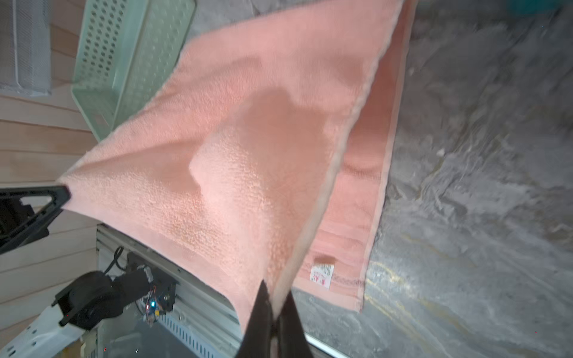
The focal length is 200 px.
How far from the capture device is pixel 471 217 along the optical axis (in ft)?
0.63

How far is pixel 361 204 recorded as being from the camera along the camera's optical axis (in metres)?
0.24

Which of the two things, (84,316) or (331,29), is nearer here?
(331,29)

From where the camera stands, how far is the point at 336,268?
26.0 cm

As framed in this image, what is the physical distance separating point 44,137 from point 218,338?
64.4cm

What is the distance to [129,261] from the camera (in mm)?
528

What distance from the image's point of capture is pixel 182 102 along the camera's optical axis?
0.27 meters

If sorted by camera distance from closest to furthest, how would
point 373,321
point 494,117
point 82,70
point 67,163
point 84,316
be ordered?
point 494,117, point 373,321, point 84,316, point 82,70, point 67,163

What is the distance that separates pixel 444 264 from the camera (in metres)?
0.20

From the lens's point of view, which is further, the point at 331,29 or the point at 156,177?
the point at 331,29

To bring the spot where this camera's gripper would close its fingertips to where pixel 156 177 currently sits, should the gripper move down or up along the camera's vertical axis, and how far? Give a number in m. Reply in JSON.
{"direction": "up", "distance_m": 0.048}

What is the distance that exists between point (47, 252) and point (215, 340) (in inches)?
21.86

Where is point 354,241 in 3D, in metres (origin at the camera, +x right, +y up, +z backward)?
(0.101, -0.077, -0.248)

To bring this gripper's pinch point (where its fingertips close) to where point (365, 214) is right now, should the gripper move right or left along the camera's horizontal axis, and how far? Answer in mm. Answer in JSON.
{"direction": "right", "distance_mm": 112}

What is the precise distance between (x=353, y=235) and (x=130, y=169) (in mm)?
266

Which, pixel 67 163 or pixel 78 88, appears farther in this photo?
pixel 67 163

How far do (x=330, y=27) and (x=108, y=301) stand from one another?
55.4 cm

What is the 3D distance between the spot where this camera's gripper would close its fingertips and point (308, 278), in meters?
0.21

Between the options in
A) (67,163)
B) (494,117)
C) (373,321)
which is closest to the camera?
(494,117)

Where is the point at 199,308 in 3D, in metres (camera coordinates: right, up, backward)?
(-0.147, -0.249, -0.401)

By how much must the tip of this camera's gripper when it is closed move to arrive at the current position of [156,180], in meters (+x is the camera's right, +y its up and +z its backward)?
(-0.114, 0.046, -0.104)

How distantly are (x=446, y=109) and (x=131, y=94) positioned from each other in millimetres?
484

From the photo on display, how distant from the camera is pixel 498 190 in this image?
0.18m

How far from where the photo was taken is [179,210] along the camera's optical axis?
17.5 centimetres

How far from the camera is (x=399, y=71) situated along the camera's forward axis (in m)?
0.22

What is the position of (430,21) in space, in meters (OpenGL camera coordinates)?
(0.161, 0.147, -0.204)

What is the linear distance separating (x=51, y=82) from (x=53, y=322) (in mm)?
454
